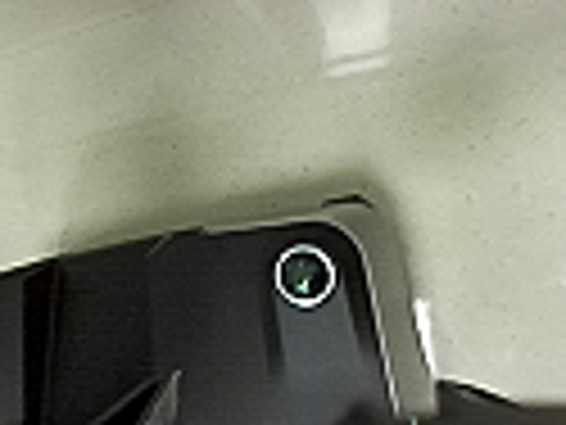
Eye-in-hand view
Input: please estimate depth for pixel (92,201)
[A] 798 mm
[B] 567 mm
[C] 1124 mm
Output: [A]
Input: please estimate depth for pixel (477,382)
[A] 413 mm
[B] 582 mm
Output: [B]
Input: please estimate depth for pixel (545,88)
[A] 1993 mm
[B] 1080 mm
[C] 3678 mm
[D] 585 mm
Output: [D]
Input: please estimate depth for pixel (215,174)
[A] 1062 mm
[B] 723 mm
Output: [B]
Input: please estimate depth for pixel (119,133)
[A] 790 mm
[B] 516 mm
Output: [A]
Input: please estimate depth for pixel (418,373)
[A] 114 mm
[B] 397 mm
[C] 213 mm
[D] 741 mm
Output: [B]
